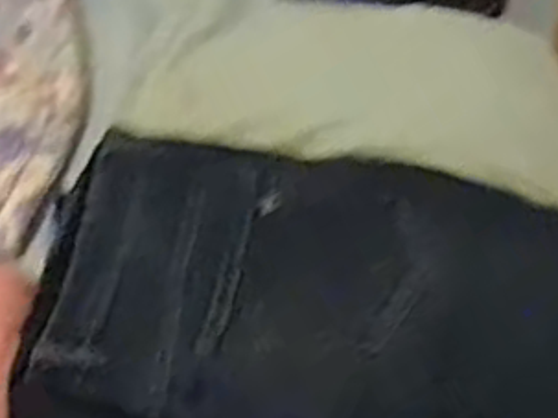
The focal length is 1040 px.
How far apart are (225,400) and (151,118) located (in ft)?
1.01

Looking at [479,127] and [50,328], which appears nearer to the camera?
[50,328]

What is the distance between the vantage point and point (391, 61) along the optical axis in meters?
1.04

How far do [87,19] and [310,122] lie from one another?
0.25 m

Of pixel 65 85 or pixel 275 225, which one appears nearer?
pixel 275 225

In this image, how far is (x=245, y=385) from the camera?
83.0 cm

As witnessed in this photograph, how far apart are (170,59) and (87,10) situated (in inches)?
4.93

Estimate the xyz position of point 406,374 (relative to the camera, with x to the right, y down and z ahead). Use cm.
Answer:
(10.2, 13.3, 84.6)

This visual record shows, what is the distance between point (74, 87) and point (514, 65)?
0.43 m

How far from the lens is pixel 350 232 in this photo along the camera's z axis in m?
0.86

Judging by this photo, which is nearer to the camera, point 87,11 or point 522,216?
point 522,216

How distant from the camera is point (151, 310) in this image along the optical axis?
829mm

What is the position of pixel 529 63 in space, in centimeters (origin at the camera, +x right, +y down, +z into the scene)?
(25.2, -14.6, 102.4)

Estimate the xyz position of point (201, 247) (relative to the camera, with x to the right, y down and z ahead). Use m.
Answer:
(-0.061, 0.030, 0.855)

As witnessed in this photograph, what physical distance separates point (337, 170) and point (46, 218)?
27.5 cm

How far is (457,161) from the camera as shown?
3.490 feet

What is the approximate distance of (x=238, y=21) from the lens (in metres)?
1.02

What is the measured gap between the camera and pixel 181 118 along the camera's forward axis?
39.92 inches

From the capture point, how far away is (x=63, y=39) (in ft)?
3.37

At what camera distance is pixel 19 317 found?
0.86 metres

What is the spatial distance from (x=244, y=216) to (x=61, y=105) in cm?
24.8
